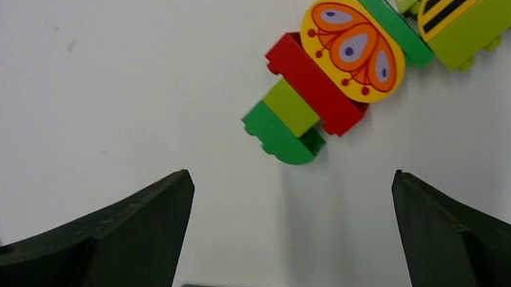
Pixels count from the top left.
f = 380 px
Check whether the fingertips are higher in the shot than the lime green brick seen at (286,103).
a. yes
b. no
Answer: b.
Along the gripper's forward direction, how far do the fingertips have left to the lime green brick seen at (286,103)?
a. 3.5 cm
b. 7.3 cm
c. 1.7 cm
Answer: b.
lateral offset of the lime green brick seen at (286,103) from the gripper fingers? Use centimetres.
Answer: Left by 0.5 cm
